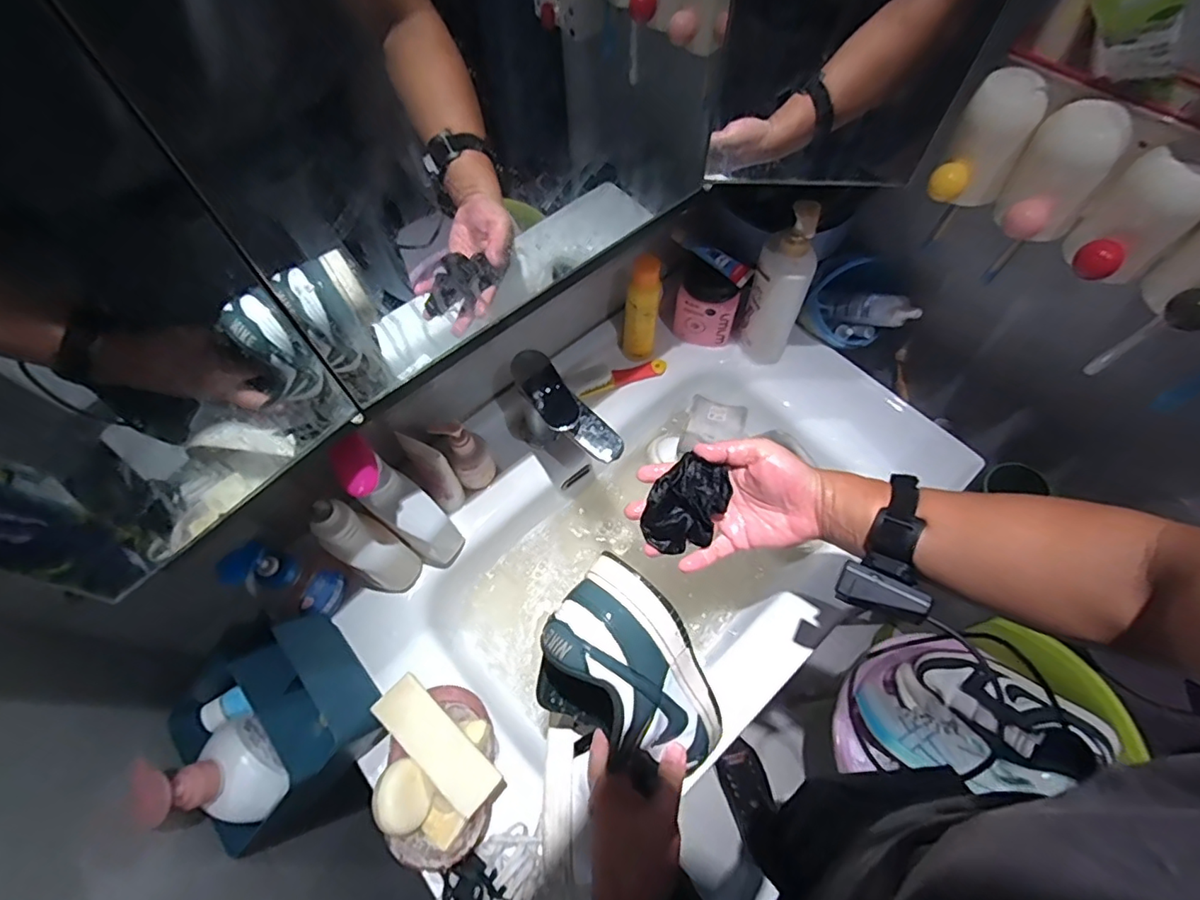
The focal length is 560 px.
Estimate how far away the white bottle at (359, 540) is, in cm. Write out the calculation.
Edge pixels: (312, 506), (413, 585)
Actual size ≈ 13.9 cm
Size in pixels = sqrt((413 - 312)^2 + (585 - 506)^2) = 128 px
Distance from the camera = focal length * actual size / size in pixels = 560 * 13.9 / 128 = 60.8 cm
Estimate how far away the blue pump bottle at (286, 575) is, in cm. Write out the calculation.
Edge pixels: (223, 557), (343, 601)
Actual size ≈ 13.9 cm
Size in pixels = sqrt((343 - 223)^2 + (601 - 557)^2) = 128 px
Distance from the camera = focal length * actual size / size in pixels = 560 * 13.9 / 128 = 60.8 cm
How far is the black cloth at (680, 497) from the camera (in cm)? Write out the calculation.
Edge pixels: (707, 460), (662, 554)
Actual size ≈ 9.8 cm
Size in pixels = sqrt((707 - 662)^2 + (554 - 460)^2) = 104 px
Distance from the camera = focal length * actual size / size in pixels = 560 * 9.8 / 104 = 52.8 cm
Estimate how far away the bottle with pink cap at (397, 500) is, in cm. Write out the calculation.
Edge pixels: (334, 446), (457, 556)
Actual size ≈ 17.7 cm
Size in pixels = sqrt((457 - 334)^2 + (556 - 446)^2) = 165 px
Distance from the camera = focal length * actual size / size in pixels = 560 * 17.7 / 165 = 60.1 cm
